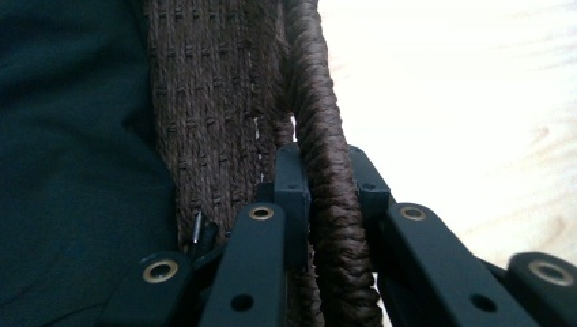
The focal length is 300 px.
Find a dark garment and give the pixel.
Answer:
[74,136]

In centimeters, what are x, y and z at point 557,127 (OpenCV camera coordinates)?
(20.3, -2.7, 22.1)

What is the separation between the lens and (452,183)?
0.659ft

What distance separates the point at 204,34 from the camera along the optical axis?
20.2 centimetres

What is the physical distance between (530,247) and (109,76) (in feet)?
0.884

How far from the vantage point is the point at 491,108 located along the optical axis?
21.9cm

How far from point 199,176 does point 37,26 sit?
101mm

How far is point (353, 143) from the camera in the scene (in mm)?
200

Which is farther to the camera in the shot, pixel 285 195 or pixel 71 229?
pixel 71 229

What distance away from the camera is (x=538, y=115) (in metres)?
0.222

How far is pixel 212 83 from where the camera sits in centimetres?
19.4

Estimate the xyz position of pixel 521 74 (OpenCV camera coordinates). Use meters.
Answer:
(0.183, -0.070, 0.230)

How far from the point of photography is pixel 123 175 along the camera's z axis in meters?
0.131

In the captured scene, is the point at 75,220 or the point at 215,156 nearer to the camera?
the point at 75,220

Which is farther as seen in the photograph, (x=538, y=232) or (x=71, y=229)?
(x=538, y=232)

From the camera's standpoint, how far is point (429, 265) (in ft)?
0.189

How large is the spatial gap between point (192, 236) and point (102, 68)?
0.097 m

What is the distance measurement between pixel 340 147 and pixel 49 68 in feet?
0.431
